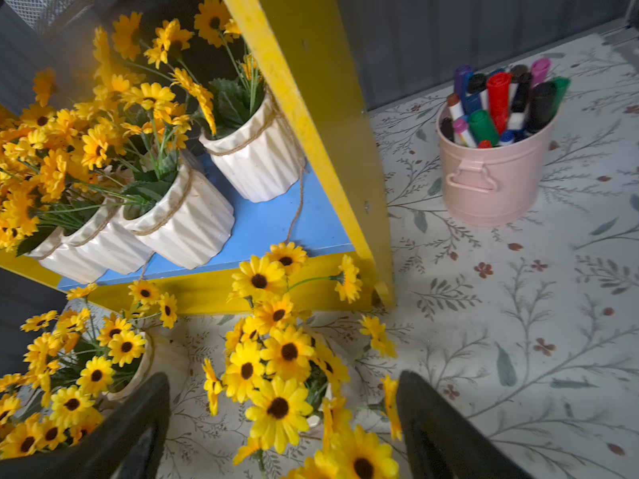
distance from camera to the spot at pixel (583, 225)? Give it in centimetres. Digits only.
30.8
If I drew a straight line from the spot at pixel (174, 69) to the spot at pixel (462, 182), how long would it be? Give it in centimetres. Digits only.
29.9
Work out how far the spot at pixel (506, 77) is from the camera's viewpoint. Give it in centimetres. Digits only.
24.4
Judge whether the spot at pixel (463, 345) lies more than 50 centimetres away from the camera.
No.
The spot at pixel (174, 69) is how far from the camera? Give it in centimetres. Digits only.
22.5
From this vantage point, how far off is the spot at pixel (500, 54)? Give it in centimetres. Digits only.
48.3
